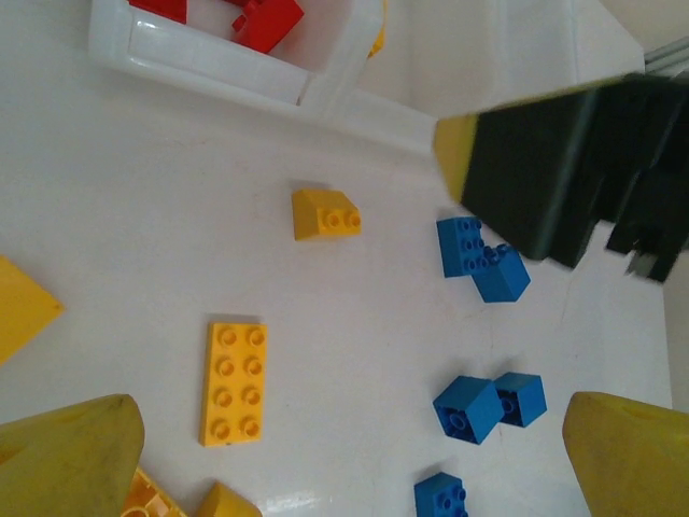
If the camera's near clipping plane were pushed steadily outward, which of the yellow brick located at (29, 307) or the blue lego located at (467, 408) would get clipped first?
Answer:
The yellow brick.
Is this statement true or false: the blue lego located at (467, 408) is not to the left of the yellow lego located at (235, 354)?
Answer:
True.
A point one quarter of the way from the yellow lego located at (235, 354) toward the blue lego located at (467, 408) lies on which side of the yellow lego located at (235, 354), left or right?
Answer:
Right.
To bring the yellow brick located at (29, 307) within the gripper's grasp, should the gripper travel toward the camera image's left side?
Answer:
Yes.
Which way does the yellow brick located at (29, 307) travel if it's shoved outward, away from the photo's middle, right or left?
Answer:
Left.
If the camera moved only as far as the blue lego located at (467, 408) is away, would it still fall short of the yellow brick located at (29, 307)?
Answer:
No.
